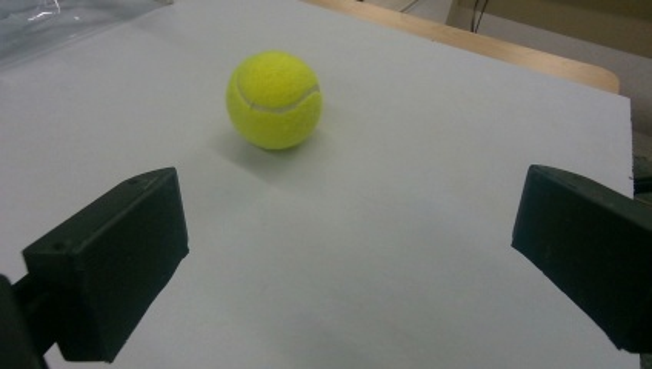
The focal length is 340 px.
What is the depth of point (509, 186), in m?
0.23
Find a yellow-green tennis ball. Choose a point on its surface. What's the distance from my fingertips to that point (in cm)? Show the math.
Where the fingertips would meet: pixel (351, 203), depth ≈ 11.2 cm
Yellow-green tennis ball: pixel (272, 91), depth ≈ 20.4 cm
Ahead = object depth - fingertip depth = 20.4 - 11.2 = 9.2 cm
Right of the fingertips ≈ -4.1 cm
Down from the fingertips ≈ -6.3 cm
Distance = √(ahead² + right² + down²) = √(9.2² + (-4.1)² + (-6.3)²) = 11.9 cm
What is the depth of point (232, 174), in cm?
23.2
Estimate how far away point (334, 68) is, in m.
0.33
